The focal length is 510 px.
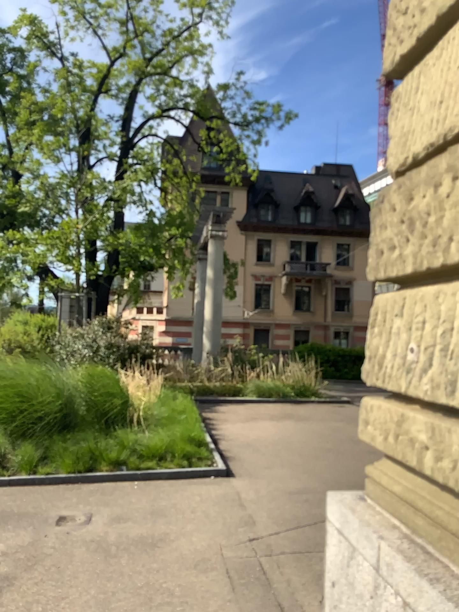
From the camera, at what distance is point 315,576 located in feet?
10.2

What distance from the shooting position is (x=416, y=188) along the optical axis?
80.4 inches

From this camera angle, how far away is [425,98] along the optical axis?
2.10 m

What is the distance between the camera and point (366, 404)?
231 centimetres

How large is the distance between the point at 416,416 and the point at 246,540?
85.9 inches

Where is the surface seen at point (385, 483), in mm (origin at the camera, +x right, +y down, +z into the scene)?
(681, 800, 2209)

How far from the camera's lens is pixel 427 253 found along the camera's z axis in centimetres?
201

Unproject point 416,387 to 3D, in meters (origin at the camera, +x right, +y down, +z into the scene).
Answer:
(0.74, 0.35, 2.00)

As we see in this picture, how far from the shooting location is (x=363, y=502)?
2334 millimetres

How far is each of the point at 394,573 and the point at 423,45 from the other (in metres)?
2.10

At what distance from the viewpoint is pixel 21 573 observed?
3.16 meters

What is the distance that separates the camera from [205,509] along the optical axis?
168 inches

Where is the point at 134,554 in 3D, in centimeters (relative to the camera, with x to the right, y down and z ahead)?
(-64, 174, 345)

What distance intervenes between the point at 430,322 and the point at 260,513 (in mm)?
2748

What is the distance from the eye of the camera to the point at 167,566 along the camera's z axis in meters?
3.29
